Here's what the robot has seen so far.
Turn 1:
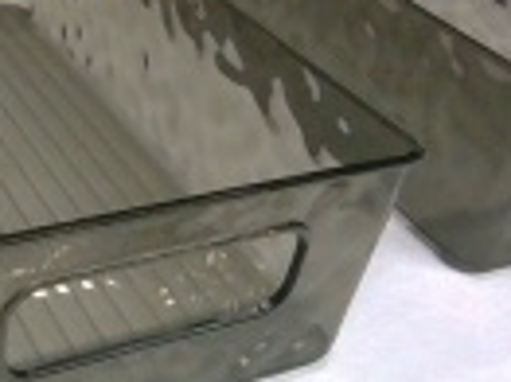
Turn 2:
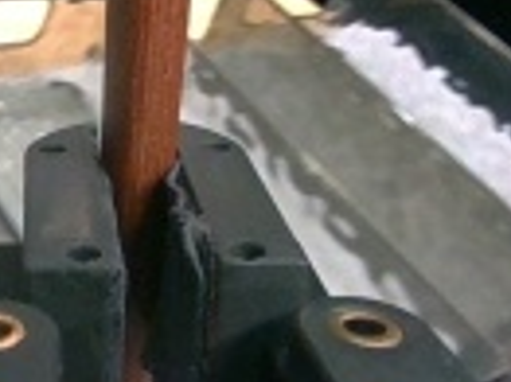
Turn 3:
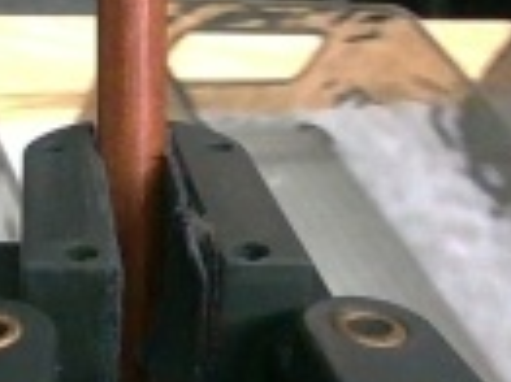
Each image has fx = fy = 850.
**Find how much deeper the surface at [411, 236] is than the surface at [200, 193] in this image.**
323 mm.

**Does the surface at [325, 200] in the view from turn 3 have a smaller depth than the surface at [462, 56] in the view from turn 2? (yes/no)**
Yes.

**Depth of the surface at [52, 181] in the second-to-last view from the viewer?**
92 mm.

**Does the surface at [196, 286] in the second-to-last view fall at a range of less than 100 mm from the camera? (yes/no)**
Yes.

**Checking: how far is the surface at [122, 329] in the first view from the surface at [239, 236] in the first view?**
68 mm.

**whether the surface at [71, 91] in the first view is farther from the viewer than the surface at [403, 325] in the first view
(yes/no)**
Yes.

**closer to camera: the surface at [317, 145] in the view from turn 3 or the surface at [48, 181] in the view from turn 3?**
The surface at [48, 181] in the view from turn 3.

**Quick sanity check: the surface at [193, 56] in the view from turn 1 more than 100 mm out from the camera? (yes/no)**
Yes.

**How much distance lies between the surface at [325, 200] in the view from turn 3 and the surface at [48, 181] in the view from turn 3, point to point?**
323 mm.

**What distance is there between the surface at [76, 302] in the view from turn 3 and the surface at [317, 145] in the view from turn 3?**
366 mm.

